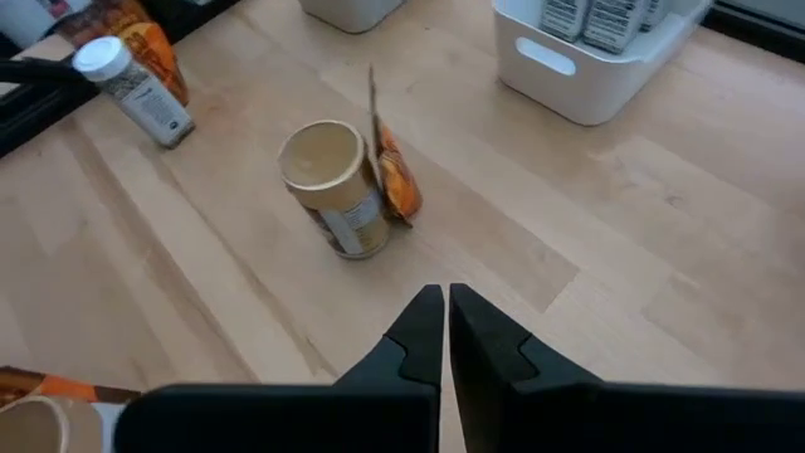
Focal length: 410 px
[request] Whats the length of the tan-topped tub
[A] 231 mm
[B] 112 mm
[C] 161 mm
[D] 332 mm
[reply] [B]
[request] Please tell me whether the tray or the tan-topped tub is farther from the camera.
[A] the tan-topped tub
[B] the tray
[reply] [B]
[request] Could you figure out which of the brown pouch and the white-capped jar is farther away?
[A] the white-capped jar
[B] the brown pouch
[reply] [A]
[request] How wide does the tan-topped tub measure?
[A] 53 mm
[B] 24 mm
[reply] [A]
